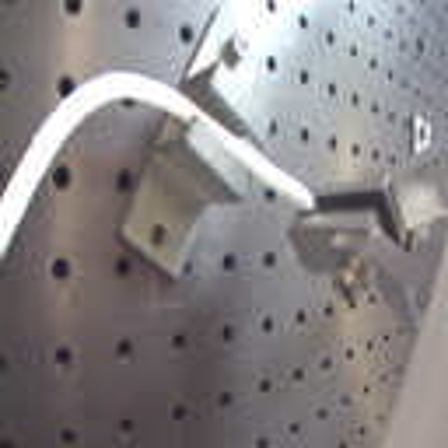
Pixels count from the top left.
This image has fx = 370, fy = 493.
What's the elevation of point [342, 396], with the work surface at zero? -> About 0.0 cm.
